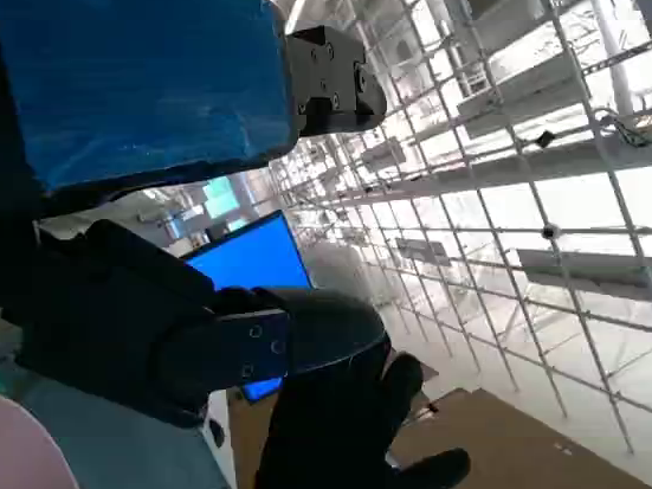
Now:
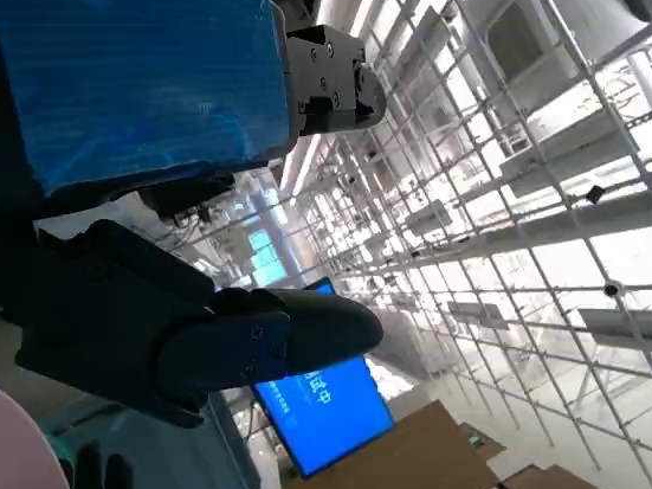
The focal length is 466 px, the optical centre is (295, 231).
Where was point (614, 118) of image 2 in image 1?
[572, 64]
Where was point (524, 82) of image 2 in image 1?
[489, 19]
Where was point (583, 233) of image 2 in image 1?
[530, 177]
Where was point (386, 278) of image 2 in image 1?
[338, 213]
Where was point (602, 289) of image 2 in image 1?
[541, 231]
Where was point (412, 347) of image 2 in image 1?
[359, 280]
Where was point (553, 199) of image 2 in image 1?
[505, 142]
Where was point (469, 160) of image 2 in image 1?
[427, 98]
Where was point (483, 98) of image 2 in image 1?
[447, 34]
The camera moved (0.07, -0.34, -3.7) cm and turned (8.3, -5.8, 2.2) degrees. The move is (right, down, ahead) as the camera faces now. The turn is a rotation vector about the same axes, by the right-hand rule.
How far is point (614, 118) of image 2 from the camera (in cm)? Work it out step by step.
Match in image 1: (572, 64)
Lens distortion: small
Corrected for the turn = (572, 64) rotated by (-8.3, 5.8, -2.2) degrees = (620, 117)
Disparity in x = 620 - 614 = 6 px, too small to triangulate
Depth by eye ~ 255.9 cm
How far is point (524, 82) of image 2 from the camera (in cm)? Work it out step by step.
Match in image 1: (489, 19)
Lens distortion: small
Corrected for the turn = (489, 19) rotated by (-8.3, 5.8, -2.2) degrees = (527, 80)
Disparity in x = 527 - 524 = 3 px, too small to triangulate
Depth by eye ~ 310.9 cm
